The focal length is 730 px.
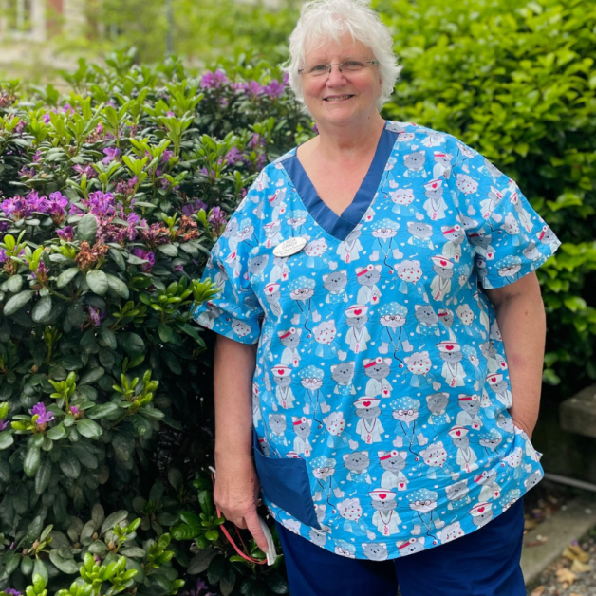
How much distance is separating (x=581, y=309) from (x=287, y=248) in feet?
6.89

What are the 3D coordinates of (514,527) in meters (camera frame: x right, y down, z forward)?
(0.56, 0.59, 1.94)

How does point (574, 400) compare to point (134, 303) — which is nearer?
point (134, 303)

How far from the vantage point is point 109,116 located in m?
2.28

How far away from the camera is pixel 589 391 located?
3.75 m

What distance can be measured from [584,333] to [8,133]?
8.93ft

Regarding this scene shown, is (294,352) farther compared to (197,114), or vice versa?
(197,114)

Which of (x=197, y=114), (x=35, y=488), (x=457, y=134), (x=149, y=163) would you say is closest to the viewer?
(x=35, y=488)

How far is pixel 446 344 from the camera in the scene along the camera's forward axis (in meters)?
1.81

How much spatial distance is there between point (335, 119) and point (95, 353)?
87cm

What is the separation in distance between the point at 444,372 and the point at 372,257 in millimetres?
329

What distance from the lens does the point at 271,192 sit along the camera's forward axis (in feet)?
6.59

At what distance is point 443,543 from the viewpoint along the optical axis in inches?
71.8

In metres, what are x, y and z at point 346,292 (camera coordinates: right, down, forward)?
(0.12, -0.01, 1.80)

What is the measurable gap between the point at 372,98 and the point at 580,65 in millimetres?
1788

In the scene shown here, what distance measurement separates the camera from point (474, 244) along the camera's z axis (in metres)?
1.87

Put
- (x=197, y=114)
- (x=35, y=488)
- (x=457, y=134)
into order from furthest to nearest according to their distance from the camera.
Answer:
(x=457, y=134)
(x=197, y=114)
(x=35, y=488)

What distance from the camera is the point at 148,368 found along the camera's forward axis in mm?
2014

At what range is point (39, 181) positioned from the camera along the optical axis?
206cm

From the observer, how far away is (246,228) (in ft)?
6.52

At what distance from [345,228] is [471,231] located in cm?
31

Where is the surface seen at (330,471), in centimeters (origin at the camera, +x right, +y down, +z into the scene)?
(8, 43, 185)

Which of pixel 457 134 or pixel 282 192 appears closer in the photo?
pixel 282 192
